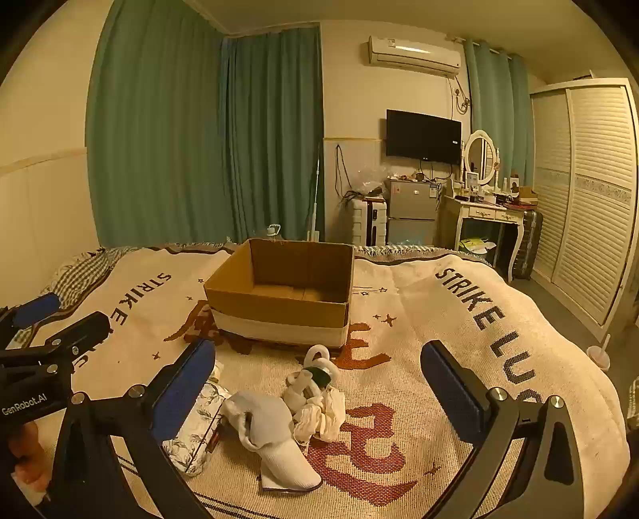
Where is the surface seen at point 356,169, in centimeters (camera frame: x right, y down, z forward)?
(33.6, -87.1, 203.8)

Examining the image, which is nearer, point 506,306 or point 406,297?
point 506,306

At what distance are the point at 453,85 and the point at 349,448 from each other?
2682 millimetres

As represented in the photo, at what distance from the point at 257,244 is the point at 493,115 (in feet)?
8.229

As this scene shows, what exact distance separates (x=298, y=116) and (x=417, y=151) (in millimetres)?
1116

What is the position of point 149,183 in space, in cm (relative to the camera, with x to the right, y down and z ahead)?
(-97.4, -48.7, 111.0)

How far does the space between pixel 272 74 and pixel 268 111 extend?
1.373 feet

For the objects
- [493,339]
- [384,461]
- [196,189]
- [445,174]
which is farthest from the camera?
[445,174]

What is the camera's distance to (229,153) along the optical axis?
202.3cm

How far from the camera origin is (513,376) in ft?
0.664

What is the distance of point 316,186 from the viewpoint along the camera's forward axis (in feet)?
7.104

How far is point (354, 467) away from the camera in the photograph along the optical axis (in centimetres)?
19.7

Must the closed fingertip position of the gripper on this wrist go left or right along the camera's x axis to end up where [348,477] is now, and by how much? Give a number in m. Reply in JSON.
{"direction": "right", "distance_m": 0.030}

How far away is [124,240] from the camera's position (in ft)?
3.187

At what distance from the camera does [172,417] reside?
0.062 metres

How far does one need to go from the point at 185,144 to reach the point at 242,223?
3.414ft

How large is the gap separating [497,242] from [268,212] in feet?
7.532

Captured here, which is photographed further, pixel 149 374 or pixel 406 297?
pixel 406 297

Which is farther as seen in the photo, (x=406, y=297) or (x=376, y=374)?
(x=406, y=297)

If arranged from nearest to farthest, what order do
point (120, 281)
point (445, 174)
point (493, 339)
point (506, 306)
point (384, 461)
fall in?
point (384, 461)
point (493, 339)
point (506, 306)
point (120, 281)
point (445, 174)

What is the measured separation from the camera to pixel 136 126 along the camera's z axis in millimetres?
895

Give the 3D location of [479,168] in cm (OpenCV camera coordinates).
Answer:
(151.1, -93.8, 181.3)

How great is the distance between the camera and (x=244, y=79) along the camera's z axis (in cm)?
177.6

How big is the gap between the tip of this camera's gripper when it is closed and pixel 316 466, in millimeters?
189

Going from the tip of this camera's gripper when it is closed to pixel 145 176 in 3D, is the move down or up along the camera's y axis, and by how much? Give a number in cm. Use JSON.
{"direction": "up", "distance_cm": 55.5}

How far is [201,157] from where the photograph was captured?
1.635 m

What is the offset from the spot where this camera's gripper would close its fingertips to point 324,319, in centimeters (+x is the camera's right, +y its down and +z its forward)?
(0.6, 3.3, 20.1)
